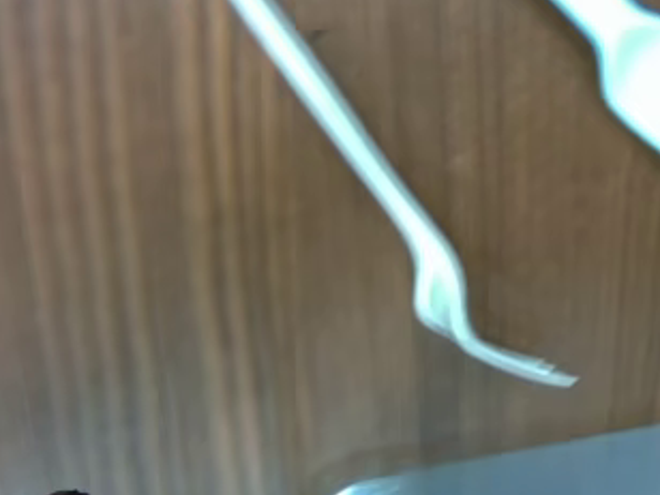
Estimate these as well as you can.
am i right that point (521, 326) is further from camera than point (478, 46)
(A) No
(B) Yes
(B) Yes
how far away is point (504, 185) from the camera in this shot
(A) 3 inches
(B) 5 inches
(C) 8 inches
(C) 8 inches
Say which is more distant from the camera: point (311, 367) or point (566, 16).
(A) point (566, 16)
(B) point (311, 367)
(B) point (311, 367)
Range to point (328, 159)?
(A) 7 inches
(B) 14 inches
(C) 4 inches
(A) 7 inches
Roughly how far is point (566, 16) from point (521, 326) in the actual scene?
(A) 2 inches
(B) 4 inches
(B) 4 inches
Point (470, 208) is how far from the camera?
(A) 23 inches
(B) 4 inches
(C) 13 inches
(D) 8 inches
(D) 8 inches
